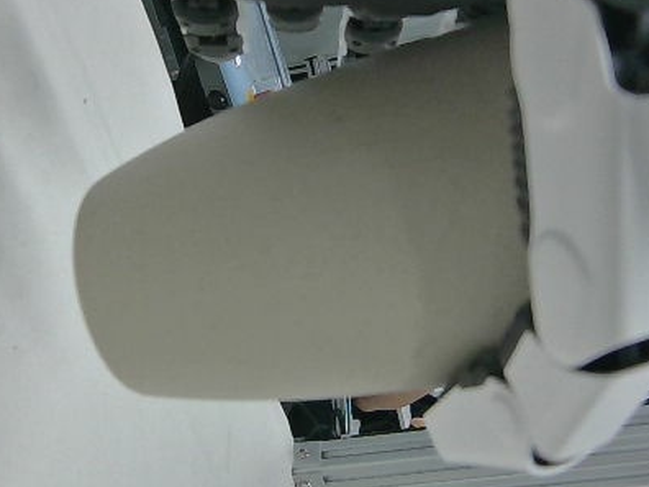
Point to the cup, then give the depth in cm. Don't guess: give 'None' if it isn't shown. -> (312, 258), 12.1 cm
